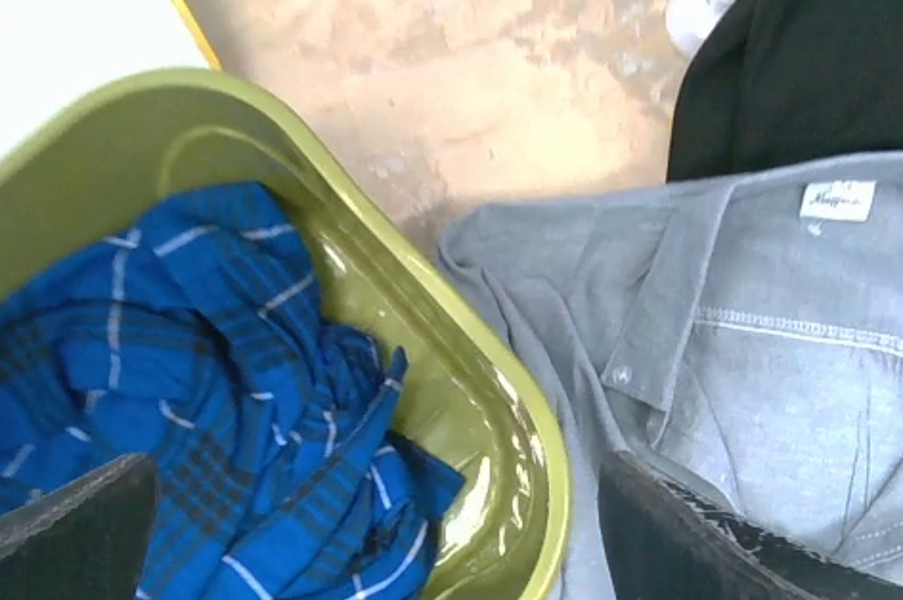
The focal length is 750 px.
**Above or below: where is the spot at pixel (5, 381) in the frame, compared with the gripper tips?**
Above

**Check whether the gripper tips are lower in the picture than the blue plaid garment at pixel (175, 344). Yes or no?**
Yes

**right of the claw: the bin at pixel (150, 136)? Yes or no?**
No

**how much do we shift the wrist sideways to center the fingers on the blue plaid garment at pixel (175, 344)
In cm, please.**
Left by 11.4 cm

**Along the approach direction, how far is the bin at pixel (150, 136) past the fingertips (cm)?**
21.5 cm

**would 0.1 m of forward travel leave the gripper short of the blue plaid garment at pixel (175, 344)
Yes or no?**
Yes

